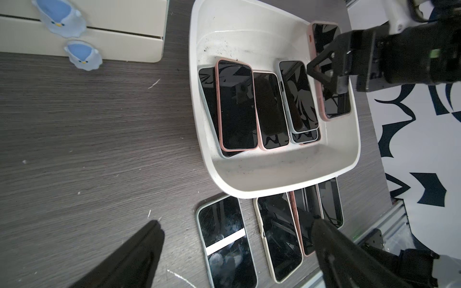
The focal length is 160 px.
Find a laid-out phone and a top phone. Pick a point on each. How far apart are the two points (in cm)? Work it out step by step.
Laid-out phone: pixel (231, 269), depth ~ 25.1 cm
Top phone: pixel (237, 126), depth ~ 27.6 cm
Difference across the image ~ 21.1 cm
Depth difference = 27.6 - 25.1 = 2.5 cm
Straight-line distance = sqrt(difference across the image**2 + depth difference**2) = sqrt(21.1**2 + 2.5**2) = 21.2 cm
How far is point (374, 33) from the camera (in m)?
0.17
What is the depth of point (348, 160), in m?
0.33
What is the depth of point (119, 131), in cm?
21.3
